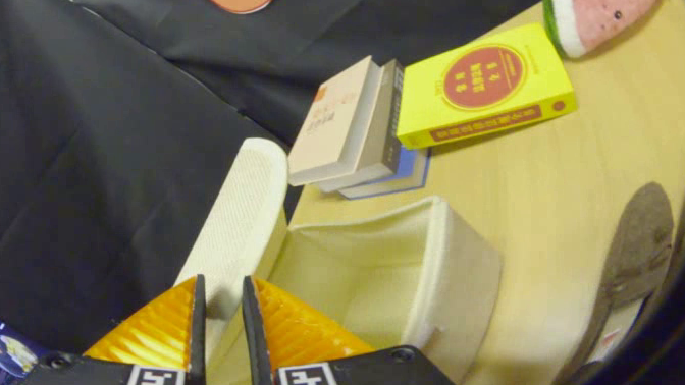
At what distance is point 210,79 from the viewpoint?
0.929m

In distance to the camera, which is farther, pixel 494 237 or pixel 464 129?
pixel 464 129

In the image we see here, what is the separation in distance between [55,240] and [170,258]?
0.364m

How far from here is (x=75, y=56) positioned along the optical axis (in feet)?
2.267

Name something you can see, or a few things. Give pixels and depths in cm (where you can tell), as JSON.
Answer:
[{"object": "dark grey shoe", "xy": [634, 251]}, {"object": "yellow book", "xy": [485, 86], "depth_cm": 42.6}, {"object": "light wooden table", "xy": [547, 189]}, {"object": "storage box", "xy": [420, 271]}]

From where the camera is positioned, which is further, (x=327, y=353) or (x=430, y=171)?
(x=430, y=171)

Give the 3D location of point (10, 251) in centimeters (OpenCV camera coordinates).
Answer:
(-90.1, 27.0, 57.1)

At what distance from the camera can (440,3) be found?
24.15 inches

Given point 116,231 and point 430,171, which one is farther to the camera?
point 116,231

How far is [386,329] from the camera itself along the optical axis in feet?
1.198

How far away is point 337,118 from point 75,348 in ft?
3.592

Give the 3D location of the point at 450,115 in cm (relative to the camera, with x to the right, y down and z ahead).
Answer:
(16.2, -11.5, 44.7)

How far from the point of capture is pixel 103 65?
2.457ft

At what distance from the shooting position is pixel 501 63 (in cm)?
42.3

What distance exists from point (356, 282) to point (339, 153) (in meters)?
0.227

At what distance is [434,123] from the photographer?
1.504 feet

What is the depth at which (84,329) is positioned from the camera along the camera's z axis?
0.708m

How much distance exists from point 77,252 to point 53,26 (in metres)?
0.882
